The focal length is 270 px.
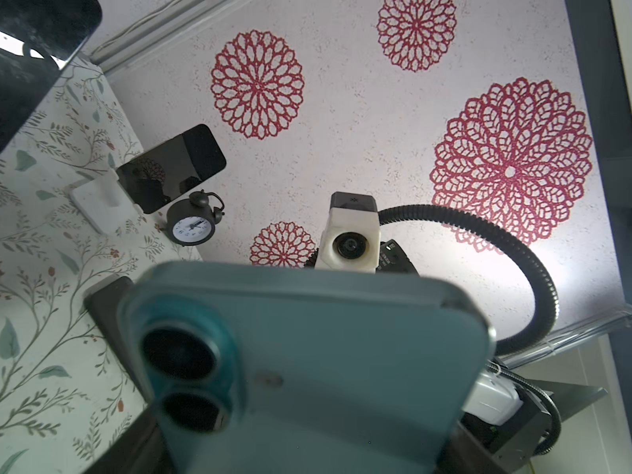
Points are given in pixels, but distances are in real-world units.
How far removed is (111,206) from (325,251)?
36.5cm

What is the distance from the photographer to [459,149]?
2.125 ft

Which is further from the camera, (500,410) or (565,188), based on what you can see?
(565,188)

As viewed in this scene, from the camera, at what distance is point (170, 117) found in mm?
581

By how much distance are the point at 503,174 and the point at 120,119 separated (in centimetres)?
85.3

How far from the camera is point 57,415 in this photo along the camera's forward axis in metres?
0.21

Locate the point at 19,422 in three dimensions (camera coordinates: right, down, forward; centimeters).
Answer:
(-23.0, 13.6, 18.9)

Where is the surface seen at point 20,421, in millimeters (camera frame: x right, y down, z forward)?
(-230, 135, 190)

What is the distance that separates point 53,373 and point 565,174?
97.5cm

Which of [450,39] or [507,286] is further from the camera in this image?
[507,286]

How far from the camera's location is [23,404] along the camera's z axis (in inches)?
7.70

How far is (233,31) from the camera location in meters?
0.56

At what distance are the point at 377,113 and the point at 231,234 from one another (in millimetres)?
438

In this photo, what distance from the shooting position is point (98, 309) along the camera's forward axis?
0.28 m

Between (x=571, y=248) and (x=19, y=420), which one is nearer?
(x=19, y=420)

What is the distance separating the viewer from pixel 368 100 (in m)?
0.61

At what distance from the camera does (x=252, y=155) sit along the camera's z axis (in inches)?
24.24

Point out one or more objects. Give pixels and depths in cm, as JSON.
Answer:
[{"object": "white stand", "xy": [102, 205], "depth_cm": 35.1}]
